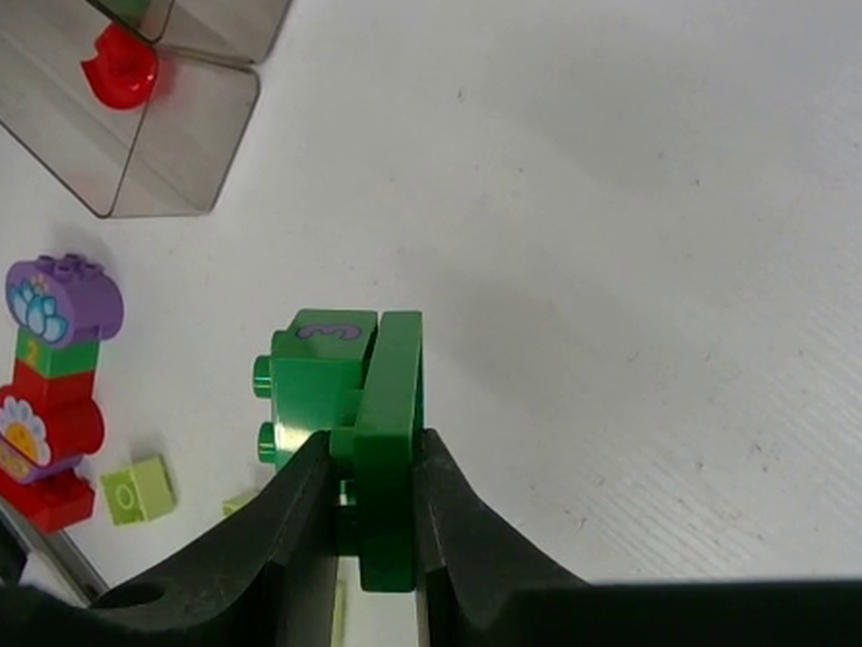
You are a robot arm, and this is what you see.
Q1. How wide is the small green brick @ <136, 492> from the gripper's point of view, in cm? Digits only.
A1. 3.7

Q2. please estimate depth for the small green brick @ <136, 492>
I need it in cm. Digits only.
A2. 40.8

